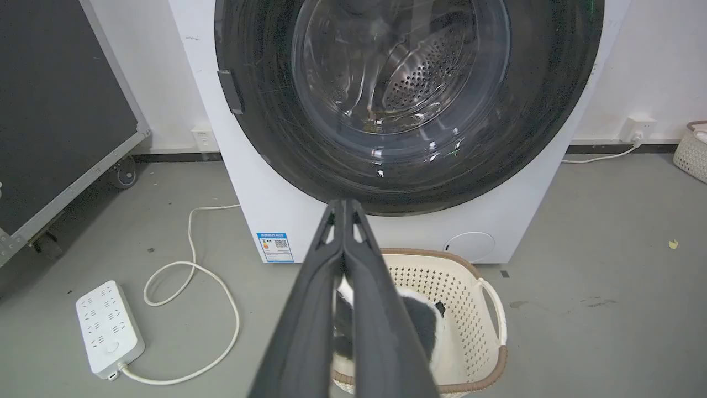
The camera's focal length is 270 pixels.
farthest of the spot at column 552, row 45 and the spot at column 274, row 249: the spot at column 274, row 249
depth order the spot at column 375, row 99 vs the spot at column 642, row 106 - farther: the spot at column 642, row 106
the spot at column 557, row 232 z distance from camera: 74.2 cm
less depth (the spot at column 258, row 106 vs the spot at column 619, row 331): the spot at column 258, row 106
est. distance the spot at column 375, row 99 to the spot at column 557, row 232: 67.3 cm
